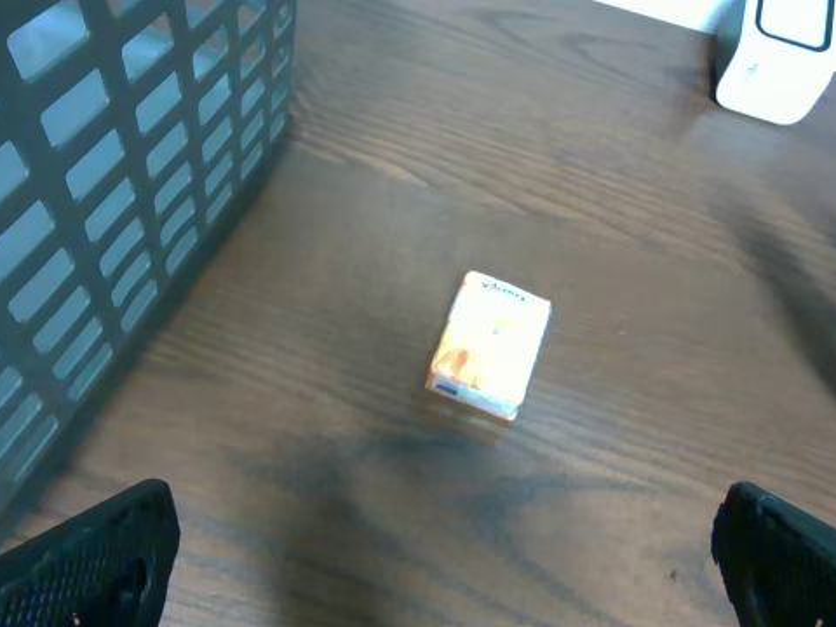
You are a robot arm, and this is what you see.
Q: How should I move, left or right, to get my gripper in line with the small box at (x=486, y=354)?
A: Right.
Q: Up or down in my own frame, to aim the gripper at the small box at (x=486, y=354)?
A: Down.
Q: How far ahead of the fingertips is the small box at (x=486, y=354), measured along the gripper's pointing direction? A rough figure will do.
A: 20 centimeters.
